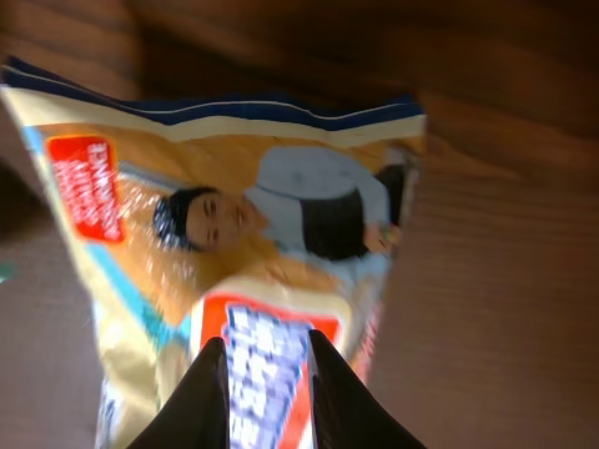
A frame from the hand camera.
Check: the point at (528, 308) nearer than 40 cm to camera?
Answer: Yes.
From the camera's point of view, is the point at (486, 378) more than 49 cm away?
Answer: No.
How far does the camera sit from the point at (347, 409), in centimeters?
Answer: 6.3 cm.
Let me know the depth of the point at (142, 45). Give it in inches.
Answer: 5.8 in.
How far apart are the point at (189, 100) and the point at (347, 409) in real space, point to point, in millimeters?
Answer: 126 mm.
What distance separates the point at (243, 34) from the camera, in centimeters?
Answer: 15.1 cm.
